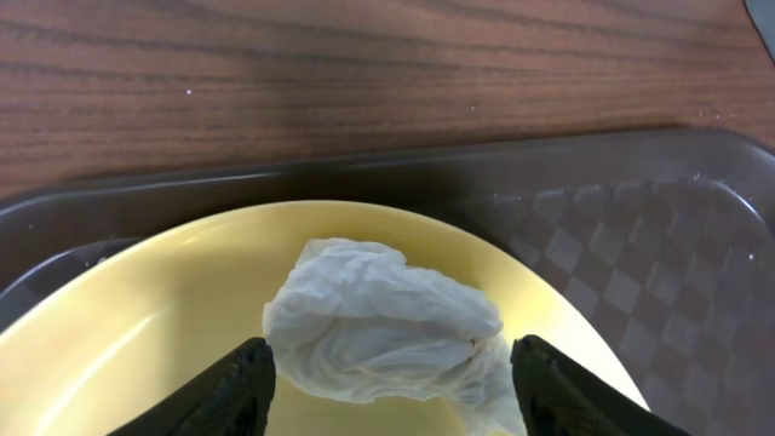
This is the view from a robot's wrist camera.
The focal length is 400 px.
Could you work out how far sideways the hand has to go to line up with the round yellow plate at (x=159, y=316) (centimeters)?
left 6.2

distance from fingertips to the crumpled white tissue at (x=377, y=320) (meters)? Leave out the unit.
0.009

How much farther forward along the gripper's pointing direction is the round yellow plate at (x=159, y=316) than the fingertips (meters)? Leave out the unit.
0.013

